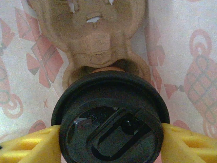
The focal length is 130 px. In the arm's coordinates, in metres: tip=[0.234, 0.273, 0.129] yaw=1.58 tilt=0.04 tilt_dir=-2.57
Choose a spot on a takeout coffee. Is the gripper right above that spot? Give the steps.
Takeout coffee: pixel (110, 119)
Where the gripper would land: (110, 131)
Offset right in the picture ≈ 0.000 m
Offset up in the picture ≈ 0.019 m
Picture right, in the arm's axes = (cos(yaw), sin(yaw)) = (cos(1.58), sin(1.58)) = (-0.009, 1.000)
Picture up, in the arm's axes = (-sin(yaw), cos(yaw)) = (-1.000, -0.009)
Move = offset right × picture right + offset up × picture up = 0.000 × (-0.009, 1.000) + 0.019 × (-1.000, -0.009) = (-0.019, 0.000) m
Goal = tip + move = (0.234, 0.273) + (-0.019, 0.000) = (0.215, 0.273) m
Length of the move = √((-0.019)² + 0.000²) = 0.019 m
Lined up (within 0.02 m)? 0.019 < 0.02, so yes
